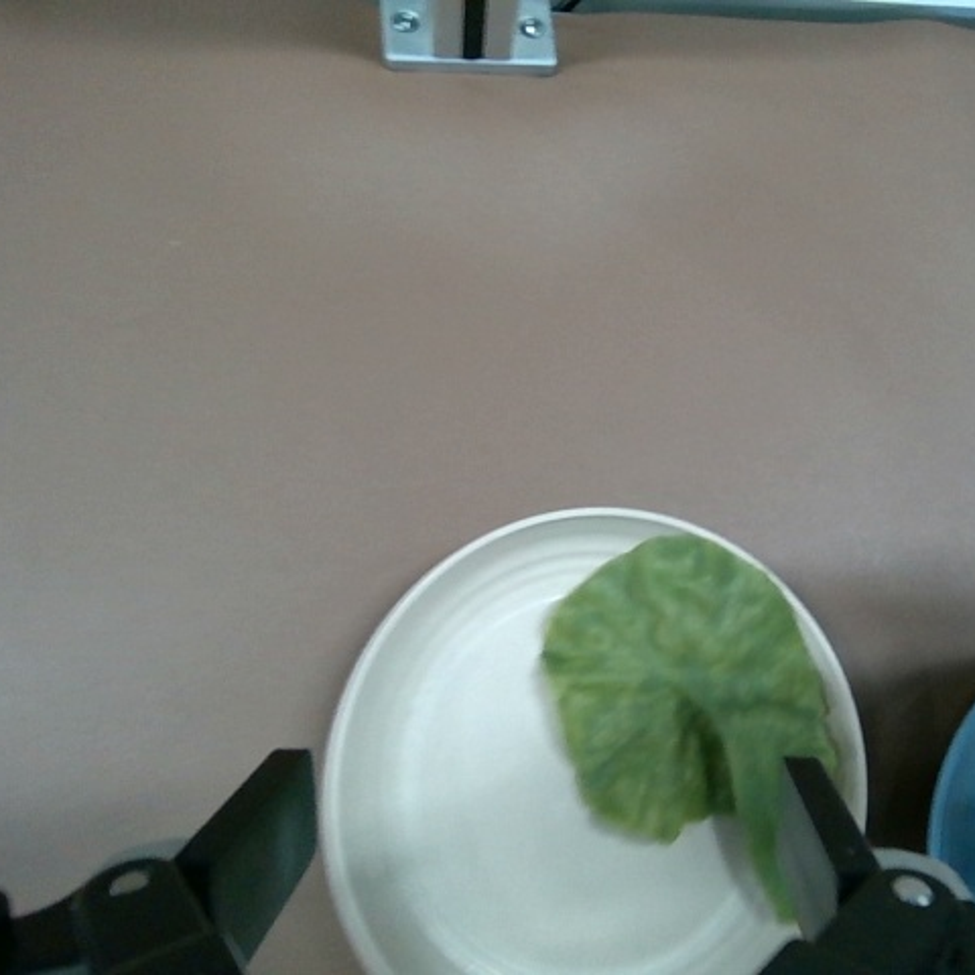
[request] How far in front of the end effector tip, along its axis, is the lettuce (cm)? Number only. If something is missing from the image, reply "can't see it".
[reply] 14
